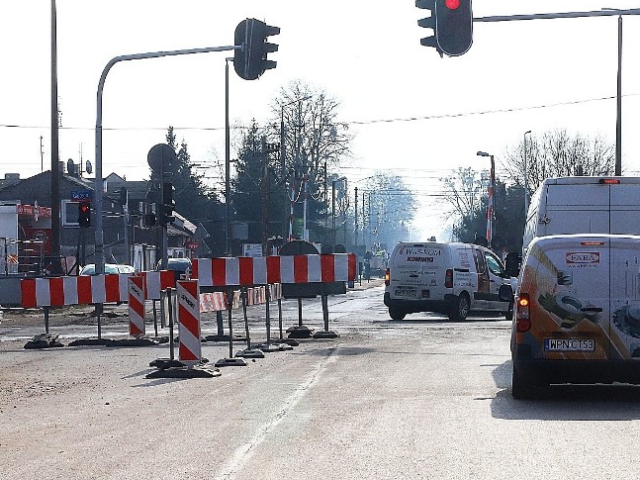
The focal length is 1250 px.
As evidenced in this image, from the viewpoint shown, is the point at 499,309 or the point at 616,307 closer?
the point at 616,307

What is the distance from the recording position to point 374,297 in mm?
57316

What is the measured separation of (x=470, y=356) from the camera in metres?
19.9

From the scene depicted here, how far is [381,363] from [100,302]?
825cm

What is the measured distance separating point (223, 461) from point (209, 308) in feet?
42.1

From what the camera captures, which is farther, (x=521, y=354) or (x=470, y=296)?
(x=470, y=296)

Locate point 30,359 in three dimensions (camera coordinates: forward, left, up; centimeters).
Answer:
(2025, 467, -193)

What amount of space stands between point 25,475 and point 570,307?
6408 millimetres

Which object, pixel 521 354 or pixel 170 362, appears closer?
pixel 521 354

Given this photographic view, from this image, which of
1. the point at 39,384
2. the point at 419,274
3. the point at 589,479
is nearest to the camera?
the point at 589,479

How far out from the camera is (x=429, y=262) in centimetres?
3233

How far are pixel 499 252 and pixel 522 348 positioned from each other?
67176 mm

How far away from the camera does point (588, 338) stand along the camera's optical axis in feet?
43.0

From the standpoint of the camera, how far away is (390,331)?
2779cm

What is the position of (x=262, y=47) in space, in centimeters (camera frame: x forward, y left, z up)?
(2326, 107, 359)

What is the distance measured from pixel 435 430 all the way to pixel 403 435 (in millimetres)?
464

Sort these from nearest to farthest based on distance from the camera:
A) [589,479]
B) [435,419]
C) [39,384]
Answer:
[589,479] → [435,419] → [39,384]

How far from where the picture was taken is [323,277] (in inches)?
931

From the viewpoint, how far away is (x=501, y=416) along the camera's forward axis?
470 inches

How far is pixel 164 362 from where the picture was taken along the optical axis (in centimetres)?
1757

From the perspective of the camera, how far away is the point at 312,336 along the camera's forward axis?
81.5ft

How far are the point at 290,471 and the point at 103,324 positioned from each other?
2450 cm

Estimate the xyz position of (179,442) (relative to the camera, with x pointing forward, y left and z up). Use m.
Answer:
(10.34, 1.16, -1.67)
